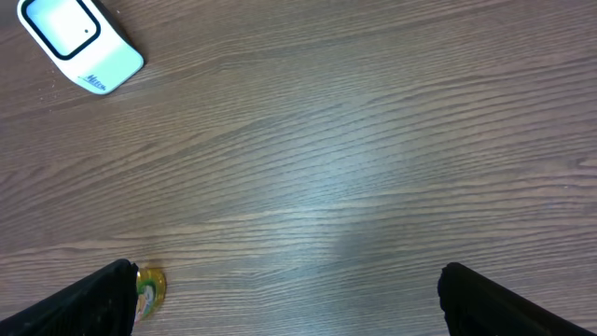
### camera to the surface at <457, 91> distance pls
Roughly 36.4 cm.

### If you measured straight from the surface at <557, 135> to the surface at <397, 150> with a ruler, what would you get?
Roughly 17.6 cm in a straight line.

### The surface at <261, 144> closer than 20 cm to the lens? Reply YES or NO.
NO

